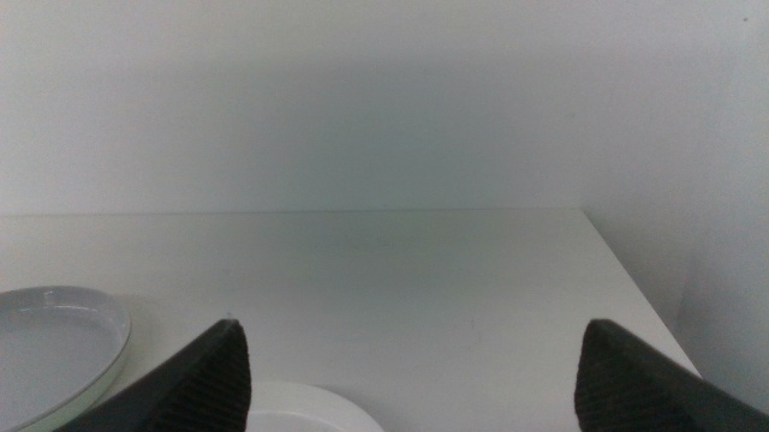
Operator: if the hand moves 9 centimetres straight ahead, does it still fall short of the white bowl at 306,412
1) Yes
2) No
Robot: 1
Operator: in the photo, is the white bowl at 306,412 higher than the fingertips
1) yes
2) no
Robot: 2
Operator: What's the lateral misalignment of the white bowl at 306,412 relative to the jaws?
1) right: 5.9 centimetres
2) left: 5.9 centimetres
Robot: 2
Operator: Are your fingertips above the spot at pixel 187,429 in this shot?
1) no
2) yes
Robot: 2
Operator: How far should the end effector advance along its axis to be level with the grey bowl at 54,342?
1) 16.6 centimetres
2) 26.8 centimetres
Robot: 2
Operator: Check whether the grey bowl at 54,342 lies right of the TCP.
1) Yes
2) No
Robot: 2
